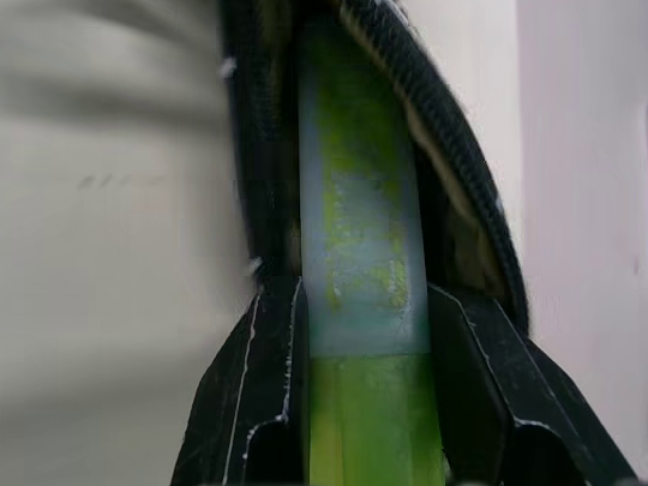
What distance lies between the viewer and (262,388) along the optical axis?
0.063 meters

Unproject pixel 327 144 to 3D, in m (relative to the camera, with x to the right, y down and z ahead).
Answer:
(0.001, -0.020, 0.094)

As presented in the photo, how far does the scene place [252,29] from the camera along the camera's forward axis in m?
0.082

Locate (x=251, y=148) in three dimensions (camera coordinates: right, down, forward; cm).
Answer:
(-1.4, -1.8, 9.1)

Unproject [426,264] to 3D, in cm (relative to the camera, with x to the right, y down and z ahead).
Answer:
(2.1, 0.4, 9.7)

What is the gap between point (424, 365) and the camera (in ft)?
0.277

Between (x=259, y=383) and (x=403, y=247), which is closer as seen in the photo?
(x=259, y=383)

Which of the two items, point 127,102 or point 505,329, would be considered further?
point 127,102

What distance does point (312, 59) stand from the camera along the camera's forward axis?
0.097 m

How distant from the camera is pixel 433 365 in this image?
0.085 m

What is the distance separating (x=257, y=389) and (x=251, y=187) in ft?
0.142

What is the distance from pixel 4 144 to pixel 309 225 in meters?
0.066

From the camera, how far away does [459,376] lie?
73 mm

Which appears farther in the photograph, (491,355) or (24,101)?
(24,101)

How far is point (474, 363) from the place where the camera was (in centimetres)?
6.7

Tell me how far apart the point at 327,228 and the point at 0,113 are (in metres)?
0.073

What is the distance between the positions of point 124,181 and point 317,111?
0.051 m

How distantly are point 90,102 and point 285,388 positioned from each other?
0.278 feet

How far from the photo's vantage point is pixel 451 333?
0.077 meters

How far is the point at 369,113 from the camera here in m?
0.094

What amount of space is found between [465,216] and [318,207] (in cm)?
2.7
